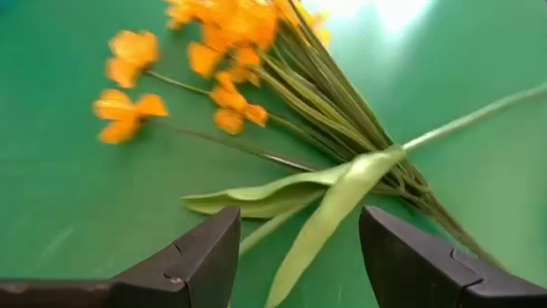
I need to know: is the surface at <392, 18> nearer the camera than the surface at <400, 260> is? Answer yes or no.
=> No
Report the point-to-point distance between the surface at <343, 182> and the surface at <392, 18>. In centimeters, please. Number only.
=> 18.7
Depth to the surface at <22, 93>, please. In centimeters, please. Number only.
=> 17.8
How far does the surface at <386, 15> lie from the point of view of this shot in centimeters? Number only.
=> 27.8
Which of the surface at <445, 219> and the surface at <343, 182> is the camera farther from?
=> surface at <445, 219>
I'd like the distance from the camera to the surface at <464, 89>. In centimeters, please. Number only.
=> 25.5
Report the point-to-point distance between the surface at <464, 89> and the surface at <386, 15>. In centimeters, please. Number only.
=> 8.9
